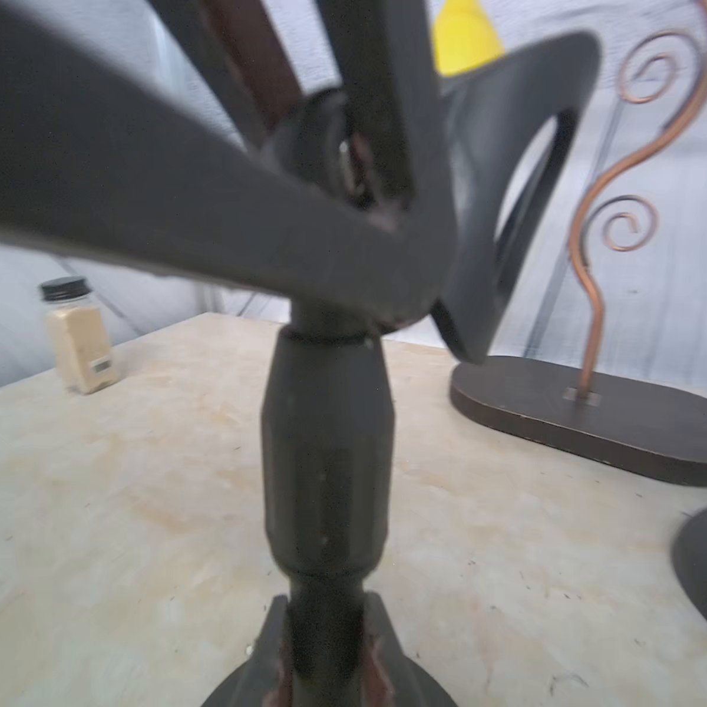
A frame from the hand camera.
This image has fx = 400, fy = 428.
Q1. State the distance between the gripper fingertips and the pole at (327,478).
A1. Around 4.5cm to the pole at (327,478).

